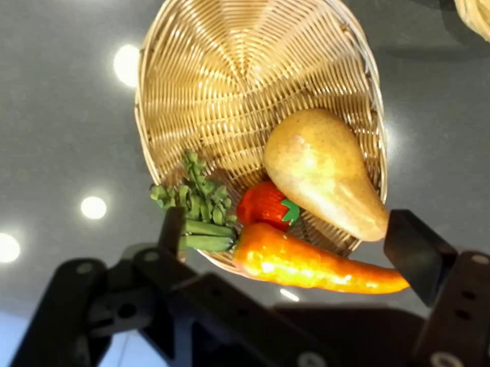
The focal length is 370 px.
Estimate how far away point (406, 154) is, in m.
0.315
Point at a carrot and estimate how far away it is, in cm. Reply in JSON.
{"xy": [300, 259], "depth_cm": 25.6}
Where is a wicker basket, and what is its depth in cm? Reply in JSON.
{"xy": [208, 76], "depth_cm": 28.3}
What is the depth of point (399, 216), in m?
0.151
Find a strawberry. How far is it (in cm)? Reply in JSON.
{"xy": [261, 203], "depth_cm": 28.3}
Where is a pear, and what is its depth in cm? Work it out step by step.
Position in the image: (321, 168)
Edge pixels: (303, 208), (360, 151)
Apparent span = √((360 - 303)² + (208 - 151)²) = 81 px
Real span ≈ 5.3 cm
Distance from the camera = focal length · real span / apparent span = 370 · 5.3 / 81 = 24.2 cm
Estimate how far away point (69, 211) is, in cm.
34.5
